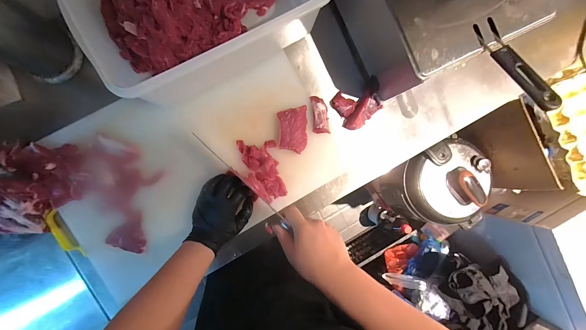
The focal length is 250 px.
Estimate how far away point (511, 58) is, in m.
0.382
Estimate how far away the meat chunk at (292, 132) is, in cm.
51.4
